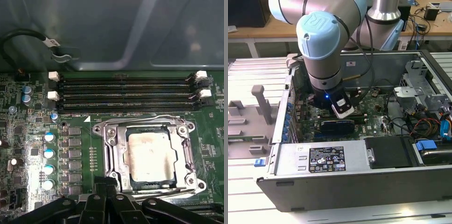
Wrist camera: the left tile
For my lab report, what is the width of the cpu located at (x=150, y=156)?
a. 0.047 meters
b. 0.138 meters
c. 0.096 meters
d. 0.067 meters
a.
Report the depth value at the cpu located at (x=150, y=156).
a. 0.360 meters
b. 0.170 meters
b.
